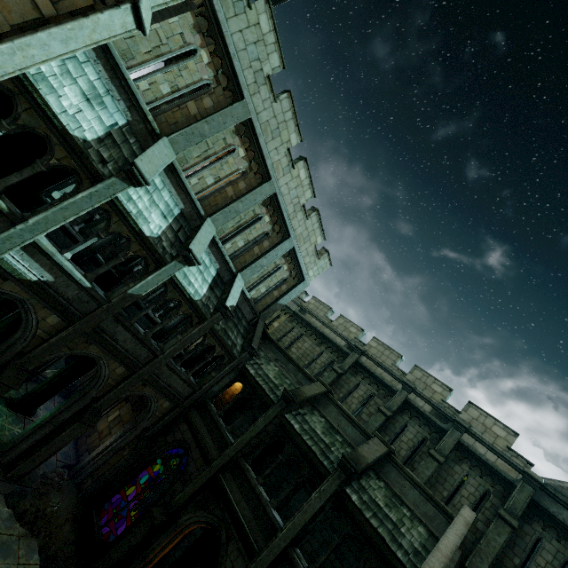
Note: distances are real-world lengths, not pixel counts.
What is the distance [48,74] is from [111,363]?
899 centimetres

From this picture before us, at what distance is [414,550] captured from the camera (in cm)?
871

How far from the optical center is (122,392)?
11242mm

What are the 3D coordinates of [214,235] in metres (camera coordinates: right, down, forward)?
(-3.01, -2.09, 12.29)

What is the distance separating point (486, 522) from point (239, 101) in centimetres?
1917

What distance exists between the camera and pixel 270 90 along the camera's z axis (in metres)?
11.1

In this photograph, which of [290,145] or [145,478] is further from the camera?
[145,478]

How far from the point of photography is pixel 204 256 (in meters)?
12.2

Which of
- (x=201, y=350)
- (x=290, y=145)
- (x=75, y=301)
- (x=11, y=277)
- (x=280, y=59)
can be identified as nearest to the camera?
(x=11, y=277)

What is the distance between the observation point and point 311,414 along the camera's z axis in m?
12.9

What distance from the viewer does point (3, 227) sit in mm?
7375

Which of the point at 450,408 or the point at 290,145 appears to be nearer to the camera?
the point at 290,145

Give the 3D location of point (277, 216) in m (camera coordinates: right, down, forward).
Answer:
(-0.33, -3.31, 14.02)

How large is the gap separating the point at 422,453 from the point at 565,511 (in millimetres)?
5054

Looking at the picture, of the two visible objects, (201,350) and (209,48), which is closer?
(209,48)

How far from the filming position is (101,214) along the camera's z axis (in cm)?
1344

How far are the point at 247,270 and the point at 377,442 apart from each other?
30.8 ft

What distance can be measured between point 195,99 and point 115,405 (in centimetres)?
1475

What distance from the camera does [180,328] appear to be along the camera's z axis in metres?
12.4

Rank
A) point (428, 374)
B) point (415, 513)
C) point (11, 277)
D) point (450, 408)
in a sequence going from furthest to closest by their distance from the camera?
point (428, 374), point (450, 408), point (415, 513), point (11, 277)

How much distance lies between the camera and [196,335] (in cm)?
1223

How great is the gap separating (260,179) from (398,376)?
42.7ft

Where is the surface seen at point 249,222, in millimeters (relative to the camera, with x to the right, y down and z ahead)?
(-1591, -2873, 13227)
